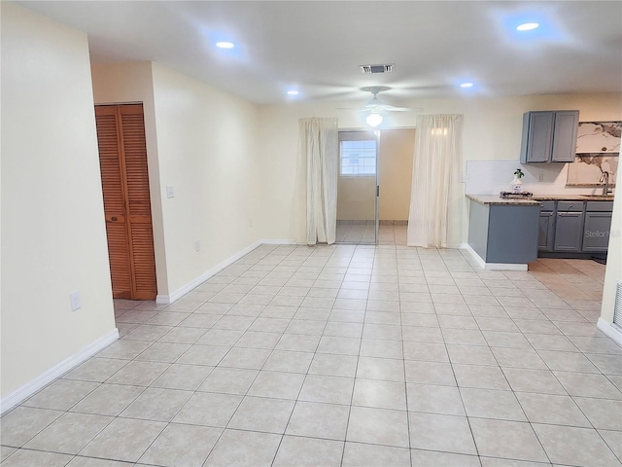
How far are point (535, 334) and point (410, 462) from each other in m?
1.96

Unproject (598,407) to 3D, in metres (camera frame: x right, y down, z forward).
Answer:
(1.65, 1.00, 2.29)

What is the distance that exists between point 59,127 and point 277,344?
217cm

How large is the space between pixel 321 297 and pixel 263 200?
315cm

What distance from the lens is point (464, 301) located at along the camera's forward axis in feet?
13.3

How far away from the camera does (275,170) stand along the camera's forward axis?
6.85 meters

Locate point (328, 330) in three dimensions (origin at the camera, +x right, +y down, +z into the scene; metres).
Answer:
(0.14, 0.82, 3.38)

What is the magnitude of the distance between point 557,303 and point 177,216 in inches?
156

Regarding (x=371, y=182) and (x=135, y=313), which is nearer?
(x=135, y=313)

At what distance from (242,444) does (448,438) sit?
105 centimetres

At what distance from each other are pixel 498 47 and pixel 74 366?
160 inches

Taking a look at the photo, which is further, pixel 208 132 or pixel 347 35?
pixel 208 132

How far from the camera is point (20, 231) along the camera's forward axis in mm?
2387

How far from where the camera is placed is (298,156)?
21.9ft

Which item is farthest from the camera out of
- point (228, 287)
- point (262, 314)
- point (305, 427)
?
point (228, 287)

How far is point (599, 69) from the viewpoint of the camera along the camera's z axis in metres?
4.13

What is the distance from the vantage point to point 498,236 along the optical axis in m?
5.07

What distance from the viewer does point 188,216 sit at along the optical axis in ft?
14.5

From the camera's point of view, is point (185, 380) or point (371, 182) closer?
point (185, 380)

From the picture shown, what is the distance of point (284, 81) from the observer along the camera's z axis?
15.1ft

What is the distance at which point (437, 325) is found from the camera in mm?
3465

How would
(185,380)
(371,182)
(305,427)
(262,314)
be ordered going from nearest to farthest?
(305,427) → (185,380) → (262,314) → (371,182)

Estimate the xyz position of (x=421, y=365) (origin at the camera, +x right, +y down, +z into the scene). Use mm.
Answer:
(772, 921, 2791)
